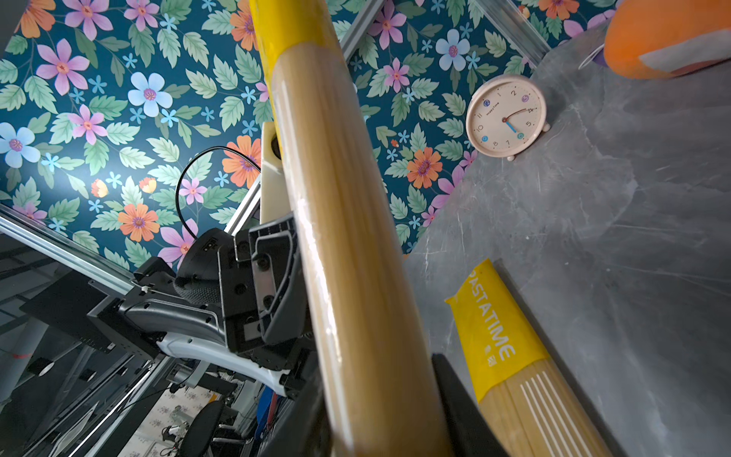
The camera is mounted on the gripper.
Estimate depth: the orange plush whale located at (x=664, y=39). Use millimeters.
239 mm.
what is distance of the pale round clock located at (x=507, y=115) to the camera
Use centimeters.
43.8 cm.
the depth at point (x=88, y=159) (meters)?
0.577 m.
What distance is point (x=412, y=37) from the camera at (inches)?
24.5 in.
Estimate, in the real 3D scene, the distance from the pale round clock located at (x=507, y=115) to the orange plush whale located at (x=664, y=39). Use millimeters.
205 mm.
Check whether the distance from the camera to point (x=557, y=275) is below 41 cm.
Yes.
